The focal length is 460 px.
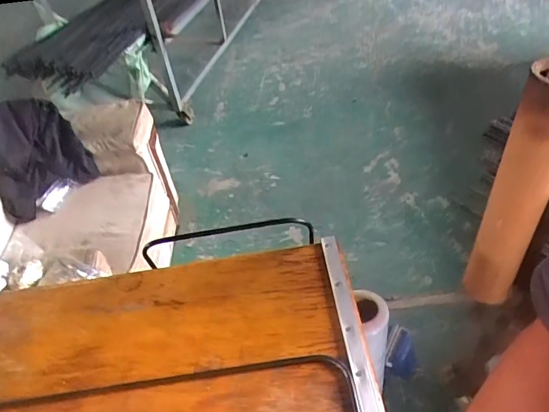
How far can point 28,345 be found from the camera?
2.660ft

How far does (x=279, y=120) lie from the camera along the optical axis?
8.546 ft

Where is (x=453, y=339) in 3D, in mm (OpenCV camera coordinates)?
(595, 444, 1536)

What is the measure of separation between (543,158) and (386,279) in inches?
45.72

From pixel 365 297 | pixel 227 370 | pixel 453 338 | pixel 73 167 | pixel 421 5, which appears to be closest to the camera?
pixel 227 370

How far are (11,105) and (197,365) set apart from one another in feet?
4.33

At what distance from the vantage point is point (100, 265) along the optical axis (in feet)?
4.30

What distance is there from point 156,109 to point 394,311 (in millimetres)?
1738

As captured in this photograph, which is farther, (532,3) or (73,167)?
(532,3)

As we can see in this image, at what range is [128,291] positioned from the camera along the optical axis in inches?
34.81

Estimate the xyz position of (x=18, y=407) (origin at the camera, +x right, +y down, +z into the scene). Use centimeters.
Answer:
(-42.0, 33.1, 74.1)

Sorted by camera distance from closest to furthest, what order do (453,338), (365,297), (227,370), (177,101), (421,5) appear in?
1. (227,370)
2. (365,297)
3. (453,338)
4. (421,5)
5. (177,101)

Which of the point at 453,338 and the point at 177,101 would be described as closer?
the point at 453,338

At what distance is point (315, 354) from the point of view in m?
0.75

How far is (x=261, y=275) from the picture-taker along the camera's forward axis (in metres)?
0.88

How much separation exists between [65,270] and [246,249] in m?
1.00

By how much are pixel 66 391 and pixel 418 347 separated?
116.1 centimetres

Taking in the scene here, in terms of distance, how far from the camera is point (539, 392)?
1.452 feet

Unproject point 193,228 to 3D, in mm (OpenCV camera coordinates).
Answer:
(-395, 110, 2220)

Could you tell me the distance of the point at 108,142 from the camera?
1.70 meters

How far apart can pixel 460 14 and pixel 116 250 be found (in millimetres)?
1937

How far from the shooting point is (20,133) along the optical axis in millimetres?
1609

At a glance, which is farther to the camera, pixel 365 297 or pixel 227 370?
pixel 365 297
